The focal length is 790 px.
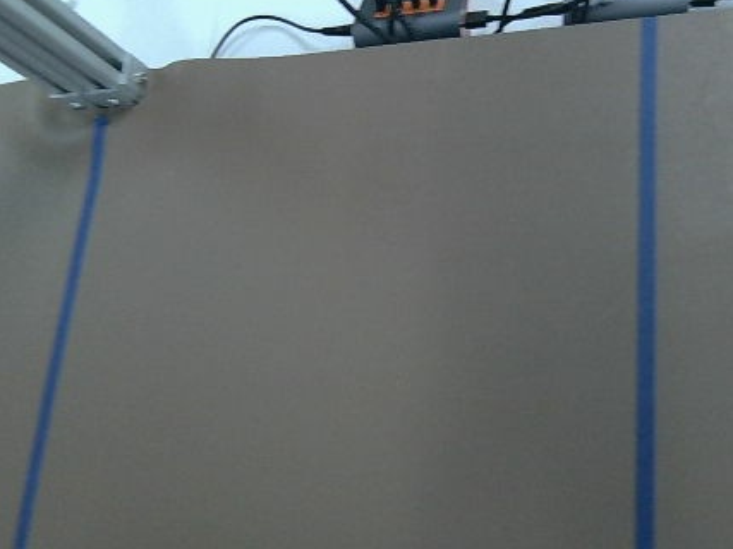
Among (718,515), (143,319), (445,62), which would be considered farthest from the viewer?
(143,319)

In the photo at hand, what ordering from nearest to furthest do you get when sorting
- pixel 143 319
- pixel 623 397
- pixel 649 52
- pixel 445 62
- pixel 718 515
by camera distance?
1. pixel 718 515
2. pixel 623 397
3. pixel 649 52
4. pixel 445 62
5. pixel 143 319

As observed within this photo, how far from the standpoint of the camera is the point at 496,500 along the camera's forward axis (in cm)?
45.1

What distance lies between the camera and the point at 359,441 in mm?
488

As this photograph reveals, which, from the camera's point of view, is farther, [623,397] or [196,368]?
[196,368]

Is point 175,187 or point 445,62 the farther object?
point 175,187

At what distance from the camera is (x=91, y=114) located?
2.036 ft

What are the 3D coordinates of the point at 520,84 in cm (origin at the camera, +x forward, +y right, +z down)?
(50.3, 10.0, -12.4)

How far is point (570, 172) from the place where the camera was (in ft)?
1.567

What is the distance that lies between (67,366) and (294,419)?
6.98 inches

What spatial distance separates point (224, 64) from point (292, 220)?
140 millimetres

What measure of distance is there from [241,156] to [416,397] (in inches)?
8.42

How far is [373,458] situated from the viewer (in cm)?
48.2

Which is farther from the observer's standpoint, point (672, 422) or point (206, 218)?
point (206, 218)

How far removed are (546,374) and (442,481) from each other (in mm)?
86

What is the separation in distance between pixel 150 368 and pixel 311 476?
13.9 centimetres

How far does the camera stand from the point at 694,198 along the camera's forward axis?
1.468 feet

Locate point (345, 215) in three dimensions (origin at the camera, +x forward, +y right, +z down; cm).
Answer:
(52.6, -1.3, -3.9)

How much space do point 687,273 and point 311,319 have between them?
0.765ft

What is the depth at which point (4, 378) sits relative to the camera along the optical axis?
1.939 feet

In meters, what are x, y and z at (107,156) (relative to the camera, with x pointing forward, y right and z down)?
(0.606, -0.193, -0.089)

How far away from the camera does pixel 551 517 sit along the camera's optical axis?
438 millimetres

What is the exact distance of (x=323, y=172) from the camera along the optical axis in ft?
1.769
